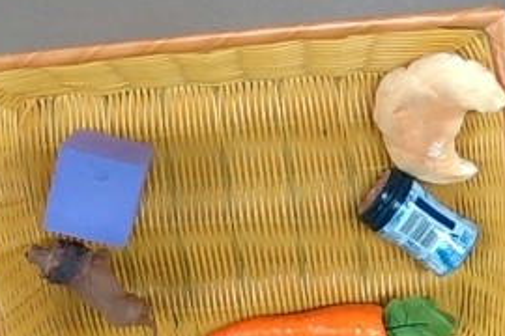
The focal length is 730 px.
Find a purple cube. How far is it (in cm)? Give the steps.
Position in the image: (100, 172)
Endpoints: (86, 238), (109, 135)
Apparent span = √((109 - 86)² + (238 - 135)²) = 106 px
Actual span ≈ 7.8 cm
Distance from the camera = focal length × actual span / apparent span = 730 × 7.8 / 106 = 53.7 cm
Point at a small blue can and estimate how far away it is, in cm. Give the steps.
Position in the image: (399, 210)
Endpoints: (373, 189), (465, 256)
Apparent span = √((465 - 373)² + (256 - 189)²) = 114 px
Actual span ≈ 8.1 cm
Distance from the camera = focal length × actual span / apparent span = 730 × 8.1 / 114 = 51.9 cm
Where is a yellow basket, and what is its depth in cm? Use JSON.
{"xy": [255, 116], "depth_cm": 54.8}
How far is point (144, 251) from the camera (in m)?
0.568
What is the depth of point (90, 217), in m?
0.500
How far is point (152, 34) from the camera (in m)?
0.547
